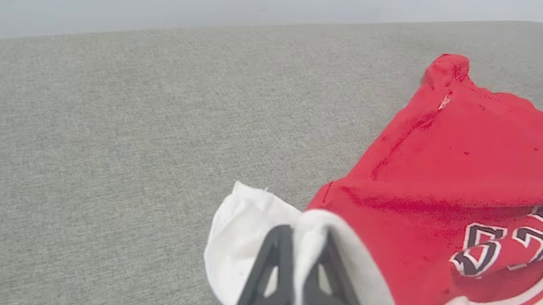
Would you say the spot at (80, 108) or the spot at (127, 255) is farther from the camera? Reply in plain English. It would be the spot at (80, 108).
Would you say the garment near (506, 156) or the spot at (488, 246) is farther from the camera? Reply in plain English. It would be the garment near (506, 156).
Would you say the spot at (331, 60) or the spot at (131, 173) is farther from the camera? Reply in plain English. It would be the spot at (331, 60).
how far away is the spot at (115, 58) from the camera in this shot
I need it in millimeters. Reply in plain English. Somewhere near 387 mm.
So how far away from us is the spot at (171, 92) in this picture? I need it in millimeters. Reply in plain English. The depth is 348 mm.
